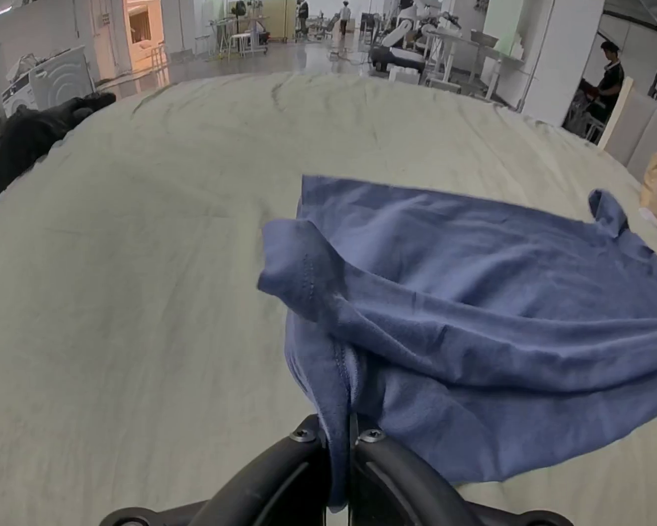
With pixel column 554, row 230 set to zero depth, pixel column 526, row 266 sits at -5.1 cm.
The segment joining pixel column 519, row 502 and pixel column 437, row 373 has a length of 11.2 cm.
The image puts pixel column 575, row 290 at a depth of 23.1 cm.
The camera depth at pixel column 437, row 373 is 14.5 cm.
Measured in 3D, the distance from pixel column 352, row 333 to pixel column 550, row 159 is 67.5 cm.
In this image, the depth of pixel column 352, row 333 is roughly 12.9 cm.
